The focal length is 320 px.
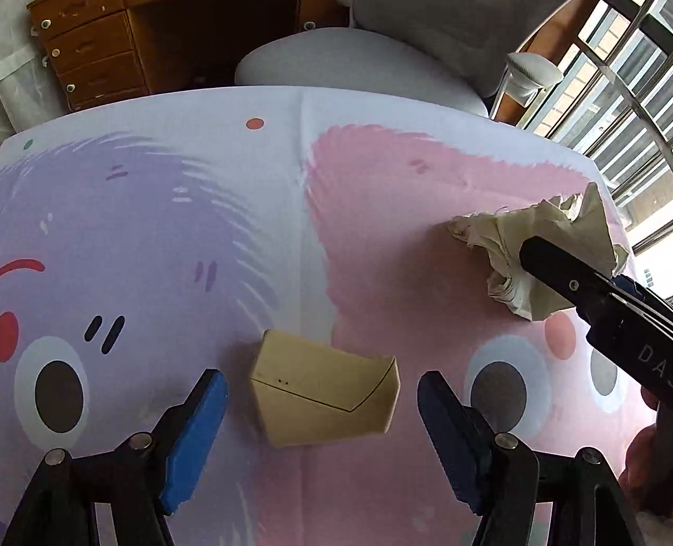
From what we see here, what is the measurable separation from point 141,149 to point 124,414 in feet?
0.559

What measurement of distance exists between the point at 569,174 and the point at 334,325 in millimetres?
271

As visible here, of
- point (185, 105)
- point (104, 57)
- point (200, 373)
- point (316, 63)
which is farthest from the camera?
point (104, 57)

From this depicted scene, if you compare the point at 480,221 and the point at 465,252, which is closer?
the point at 480,221

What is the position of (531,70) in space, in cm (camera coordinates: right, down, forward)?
(24.0, -25.2, 28.5)

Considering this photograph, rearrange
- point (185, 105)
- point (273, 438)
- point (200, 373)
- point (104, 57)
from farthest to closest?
point (104, 57) → point (185, 105) → point (200, 373) → point (273, 438)

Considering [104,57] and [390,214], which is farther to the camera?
[104,57]

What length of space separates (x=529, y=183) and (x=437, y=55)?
56.6 centimetres

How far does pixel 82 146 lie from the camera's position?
180mm

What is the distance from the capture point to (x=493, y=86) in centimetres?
54.9

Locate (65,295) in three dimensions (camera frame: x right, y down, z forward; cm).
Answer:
(-15.6, 1.0, 13.9)

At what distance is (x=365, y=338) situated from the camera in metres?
0.155

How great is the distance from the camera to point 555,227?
0.124 metres

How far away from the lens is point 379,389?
0.401ft

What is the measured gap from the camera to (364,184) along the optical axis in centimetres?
19.2

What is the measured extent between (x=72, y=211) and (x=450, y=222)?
0.246 metres

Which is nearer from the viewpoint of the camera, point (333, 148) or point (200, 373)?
point (200, 373)

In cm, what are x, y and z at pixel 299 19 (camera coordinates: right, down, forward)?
(-8.9, -69.2, 67.4)

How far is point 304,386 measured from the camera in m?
0.119

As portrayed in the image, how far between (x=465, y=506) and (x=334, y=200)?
185mm

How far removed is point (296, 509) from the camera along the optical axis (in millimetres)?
118

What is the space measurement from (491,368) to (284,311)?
115 mm

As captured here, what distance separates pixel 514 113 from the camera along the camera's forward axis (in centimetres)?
69.3
